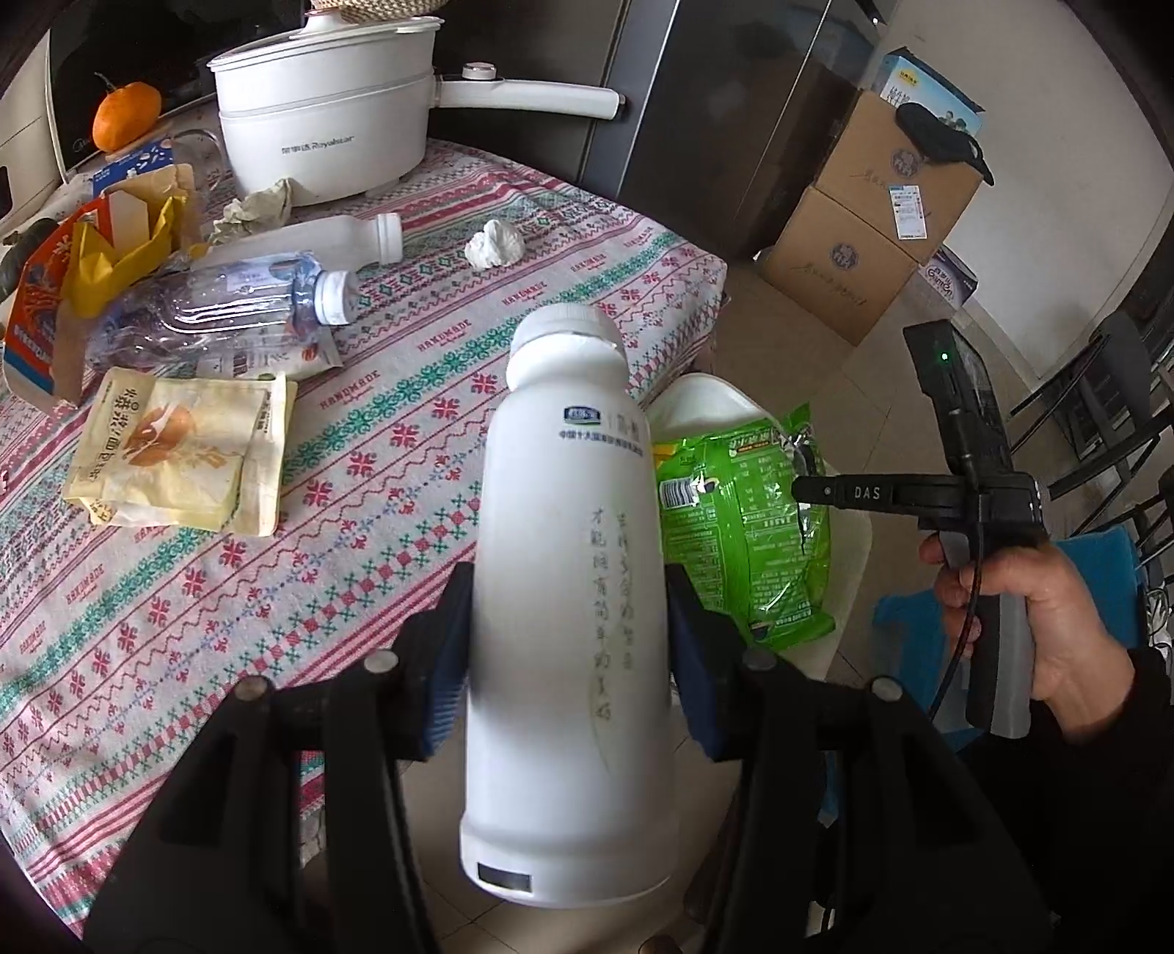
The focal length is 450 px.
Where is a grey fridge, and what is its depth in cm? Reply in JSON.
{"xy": [733, 111], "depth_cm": 47.5}
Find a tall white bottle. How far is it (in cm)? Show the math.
Position in the image: (569, 558)
Edge pixels: (473, 601), (665, 612)
Apparent size = √((665 - 473)² + (612 - 601)²) = 192 px
True size ≈ 4.4 cm
Distance = focal length · true size / apparent size = 450 · 4.4 / 192 = 10.3 cm
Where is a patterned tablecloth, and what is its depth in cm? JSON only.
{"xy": [367, 454], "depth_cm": 21.8}
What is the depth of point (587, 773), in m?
0.074
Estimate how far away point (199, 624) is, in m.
0.149
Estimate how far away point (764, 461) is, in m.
0.286
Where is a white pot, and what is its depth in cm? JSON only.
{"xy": [330, 130], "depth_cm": 25.7}
